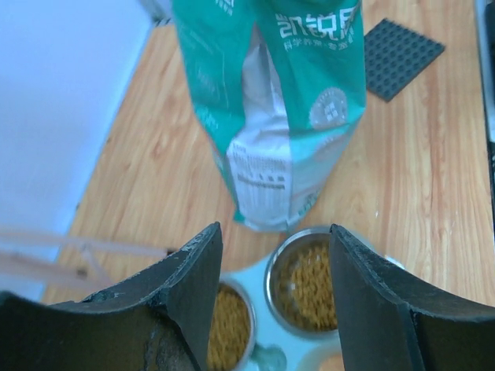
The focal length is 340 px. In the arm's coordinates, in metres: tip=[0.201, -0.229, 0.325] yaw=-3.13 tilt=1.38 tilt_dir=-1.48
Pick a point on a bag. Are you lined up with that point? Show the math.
Bag: pixel (271, 51)
Going straight down, the gripper lands at: (372, 317)
Gap right in the image ≈ -0.016 m
Gap up in the image ≈ 0.150 m
Image right, in the arm's axes = (cos(yaw), sin(yaw)) = (cos(-3.13), sin(-3.13)) = (-1.000, -0.012)
Image up, in the arm's axes = (-sin(yaw), cos(yaw)) = (0.012, -1.000)
Move = gap right · image right + gap up · image up = -0.016 · (-1.000, -0.012) + 0.150 · (0.012, -1.000) = (0.018, -0.150) m
New position = tip + move = (0.201, -0.229) + (0.018, -0.150) = (0.219, -0.379) m
Length of the move = √(0.018² + (-0.150)²) = 0.151 m
Lined up (within 0.02 m)? 0.151 ≥ 0.02, so no
